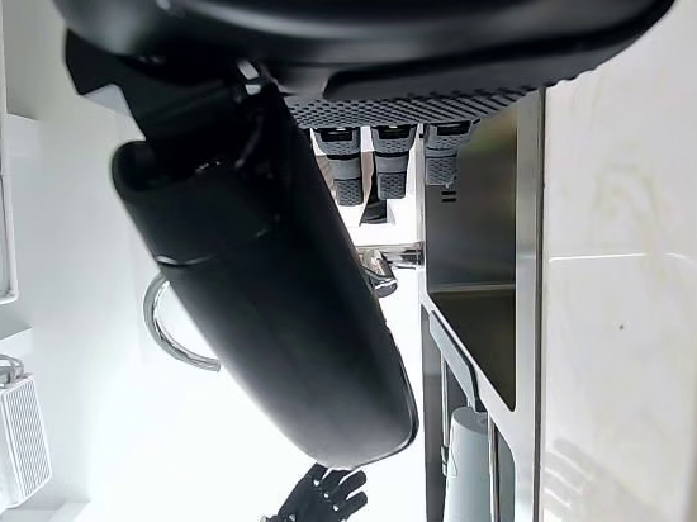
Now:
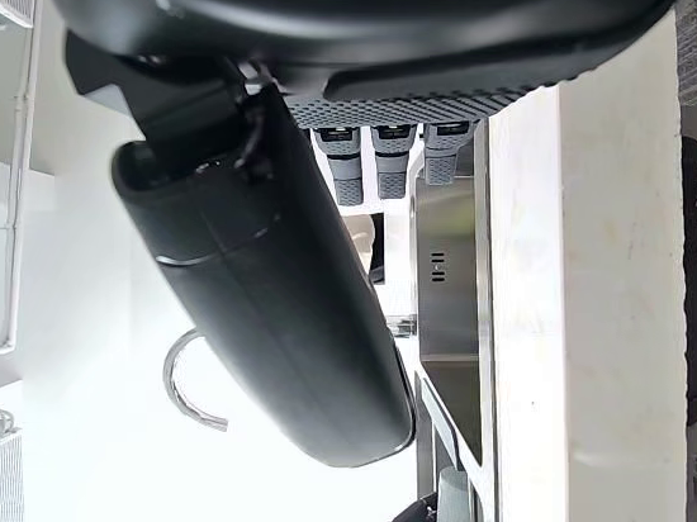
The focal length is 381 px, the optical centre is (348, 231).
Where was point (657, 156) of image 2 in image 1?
out of view
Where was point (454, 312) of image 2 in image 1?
[469, 236]
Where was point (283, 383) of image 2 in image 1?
on the gripper
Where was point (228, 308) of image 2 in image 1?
on the gripper
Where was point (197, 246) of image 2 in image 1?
on the gripper
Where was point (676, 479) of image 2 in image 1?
out of view
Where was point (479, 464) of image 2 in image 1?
[511, 407]
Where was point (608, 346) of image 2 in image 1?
out of view
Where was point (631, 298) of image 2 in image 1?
out of view
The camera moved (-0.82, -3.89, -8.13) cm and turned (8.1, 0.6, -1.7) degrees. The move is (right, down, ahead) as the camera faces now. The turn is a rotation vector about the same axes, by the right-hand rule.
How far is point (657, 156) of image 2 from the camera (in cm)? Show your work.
Match in image 1: out of view, so can't triangulate
Estimated depth ≈ 18.5 cm
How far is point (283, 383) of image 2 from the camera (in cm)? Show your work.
Match in image 1: it moves with the camera, so can't triangulate
Estimated depth ≈ 7.1 cm
